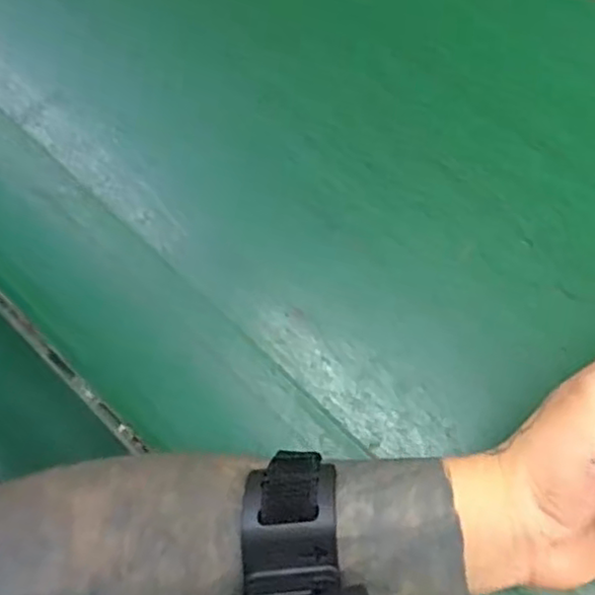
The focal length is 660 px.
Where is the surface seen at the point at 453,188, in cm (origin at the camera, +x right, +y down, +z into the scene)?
(9.5, -6.7, 38.6)

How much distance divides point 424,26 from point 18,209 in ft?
0.92

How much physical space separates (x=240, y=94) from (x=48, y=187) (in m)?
0.13

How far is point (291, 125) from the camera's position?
408 mm

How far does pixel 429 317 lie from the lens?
36.2 centimetres

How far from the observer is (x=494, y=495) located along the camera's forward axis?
25.9 cm

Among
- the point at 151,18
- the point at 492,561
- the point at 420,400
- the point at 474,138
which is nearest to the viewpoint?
the point at 492,561

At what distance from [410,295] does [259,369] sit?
9.1cm

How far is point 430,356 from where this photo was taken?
356 mm

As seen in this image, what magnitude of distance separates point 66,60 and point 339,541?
0.35 m

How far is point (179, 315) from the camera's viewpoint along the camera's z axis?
15.09 inches

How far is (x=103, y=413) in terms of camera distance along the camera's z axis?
1.270 ft

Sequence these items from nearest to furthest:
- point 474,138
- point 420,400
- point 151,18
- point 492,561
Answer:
1. point 492,561
2. point 420,400
3. point 474,138
4. point 151,18

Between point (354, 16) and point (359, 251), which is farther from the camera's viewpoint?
point (354, 16)

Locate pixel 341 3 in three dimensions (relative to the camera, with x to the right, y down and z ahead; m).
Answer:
(0.030, -0.203, 0.438)

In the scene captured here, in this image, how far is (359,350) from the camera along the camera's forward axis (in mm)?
362

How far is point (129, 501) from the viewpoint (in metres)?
0.27

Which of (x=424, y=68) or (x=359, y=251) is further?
(x=424, y=68)

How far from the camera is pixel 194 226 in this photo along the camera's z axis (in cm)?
39.7

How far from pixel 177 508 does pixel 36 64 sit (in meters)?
0.32

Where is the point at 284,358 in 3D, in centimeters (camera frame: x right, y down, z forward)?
(-0.5, 3.1, 36.4)

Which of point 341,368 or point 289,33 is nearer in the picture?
point 341,368

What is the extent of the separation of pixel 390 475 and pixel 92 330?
20.0cm
